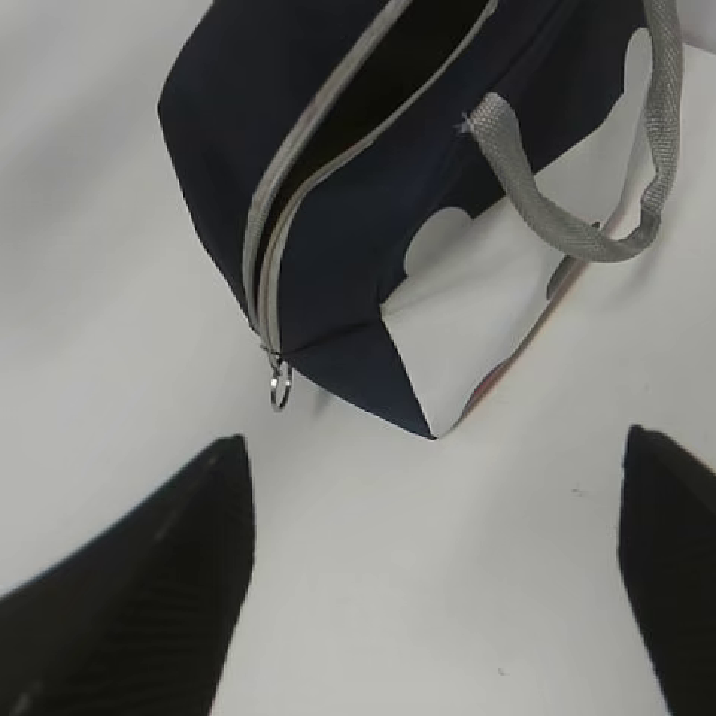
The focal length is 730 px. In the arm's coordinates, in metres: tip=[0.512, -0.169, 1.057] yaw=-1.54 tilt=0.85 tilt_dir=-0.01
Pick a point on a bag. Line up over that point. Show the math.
Bag: at (346, 142)
Going straight down, the gripper lands at: (405, 606)
Gap right in the image ≈ -0.023 m
Gap up in the image ≈ 0.134 m
Image right, in the arm's axes = (cos(yaw), sin(yaw)) = (cos(-1.54), sin(-1.54)) = (0.031, -1.000)
Image up, in the arm's axes = (-sin(yaw), cos(yaw)) = (1.000, 0.031)
Move = gap right * image right + gap up * image up = -0.023 * (0.031, -1.000) + 0.134 * (1.000, 0.031) = (0.133, 0.027) m
New position = tip + move = (0.512, -0.169) + (0.133, 0.027) = (0.645, -0.142) m
Length of the move = sqrt(0.133^2 + 0.027^2) = 0.136 m
Lined up to begin with (within 0.02 m)? 0.136 >= 0.02, so no
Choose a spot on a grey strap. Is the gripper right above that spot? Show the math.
Grey strap: at (492, 123)
Going straight down, the gripper lands at: (405, 606)
Gap right in the image ≈ 0.025 m
Gap up in the image ≈ 0.132 m
Image right, in the arm's axes = (cos(yaw), sin(yaw)) = (cos(-1.54), sin(-1.54)) = (0.031, -1.000)
Image up, in the arm's axes = (-sin(yaw), cos(yaw)) = (1.000, 0.031)
Move = gap right * image right + gap up * image up = 0.025 * (0.031, -1.000) + 0.132 * (1.000, 0.031) = (0.133, -0.021) m
New position = tip + move = (0.512, -0.169) + (0.133, -0.021) = (0.645, -0.190) m
Length of the move = sqrt(0.133^2 + (-0.021)^2) = 0.135 m
Lined up (within 0.02 m)? 0.135 >= 0.02, so no
